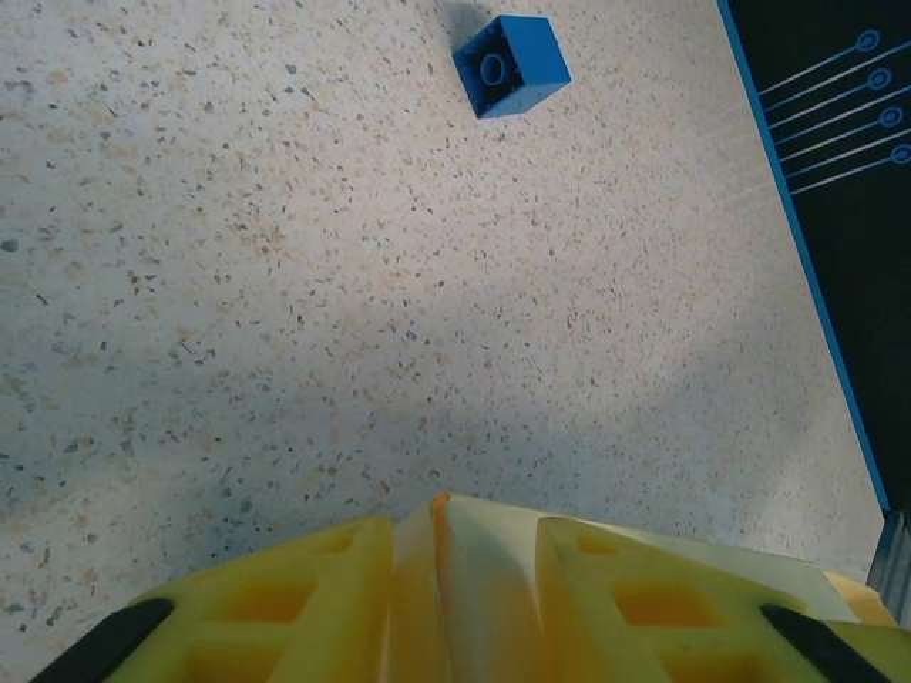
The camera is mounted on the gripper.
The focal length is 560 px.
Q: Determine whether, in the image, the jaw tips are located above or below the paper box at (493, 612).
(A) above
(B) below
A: A
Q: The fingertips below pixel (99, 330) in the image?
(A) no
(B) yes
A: B
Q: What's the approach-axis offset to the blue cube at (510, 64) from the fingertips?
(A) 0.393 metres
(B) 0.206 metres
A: B
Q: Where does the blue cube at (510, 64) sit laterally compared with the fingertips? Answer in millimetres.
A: 19 millimetres to the right
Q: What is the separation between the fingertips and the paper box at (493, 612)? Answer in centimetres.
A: 1.2 centimetres
